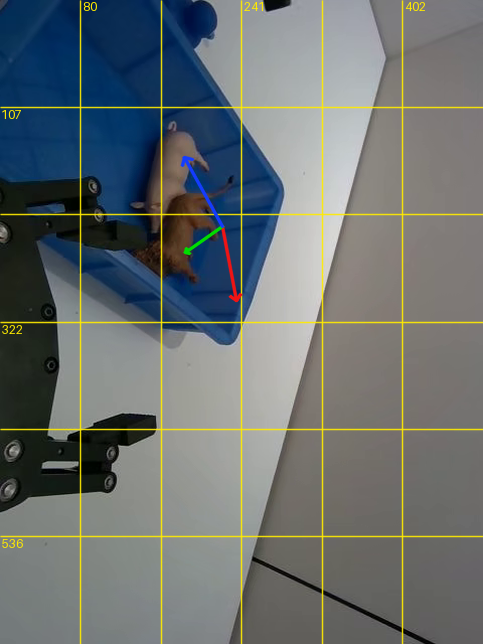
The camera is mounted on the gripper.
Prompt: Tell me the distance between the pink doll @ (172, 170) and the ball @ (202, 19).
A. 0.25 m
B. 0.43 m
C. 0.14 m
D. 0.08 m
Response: C

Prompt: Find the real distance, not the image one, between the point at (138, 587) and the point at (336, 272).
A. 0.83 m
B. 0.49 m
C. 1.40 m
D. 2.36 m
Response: B

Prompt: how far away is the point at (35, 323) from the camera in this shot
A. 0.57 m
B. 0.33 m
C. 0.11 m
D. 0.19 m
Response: C

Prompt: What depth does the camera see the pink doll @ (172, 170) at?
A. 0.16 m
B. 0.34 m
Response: B

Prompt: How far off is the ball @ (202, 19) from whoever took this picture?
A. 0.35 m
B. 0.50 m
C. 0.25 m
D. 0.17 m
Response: A

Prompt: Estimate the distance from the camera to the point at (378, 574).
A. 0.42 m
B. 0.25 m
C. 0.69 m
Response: A

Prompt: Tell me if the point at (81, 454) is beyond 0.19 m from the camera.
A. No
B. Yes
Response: A

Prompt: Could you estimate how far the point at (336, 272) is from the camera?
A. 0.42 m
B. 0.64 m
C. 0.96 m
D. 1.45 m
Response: B

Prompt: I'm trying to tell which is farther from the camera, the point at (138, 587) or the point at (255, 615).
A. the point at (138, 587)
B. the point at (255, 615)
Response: B

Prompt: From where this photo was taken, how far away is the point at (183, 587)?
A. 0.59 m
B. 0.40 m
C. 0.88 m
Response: B

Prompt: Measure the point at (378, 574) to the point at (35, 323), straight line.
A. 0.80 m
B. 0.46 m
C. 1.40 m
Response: B

